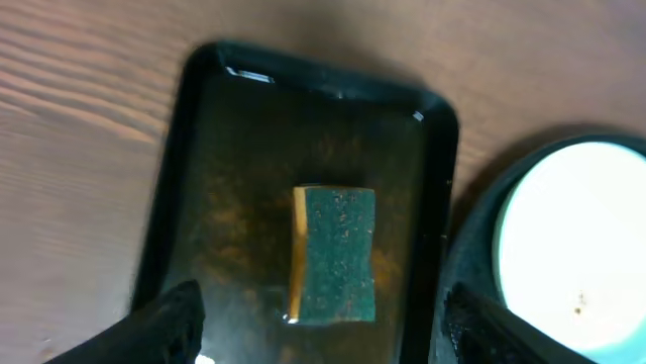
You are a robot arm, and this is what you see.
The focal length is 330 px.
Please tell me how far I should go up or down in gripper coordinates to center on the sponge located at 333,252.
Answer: Move 2.5 inches down.
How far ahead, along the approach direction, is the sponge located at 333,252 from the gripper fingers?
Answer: Something like 4.0 inches.
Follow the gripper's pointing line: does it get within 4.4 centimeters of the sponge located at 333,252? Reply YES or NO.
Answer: NO.
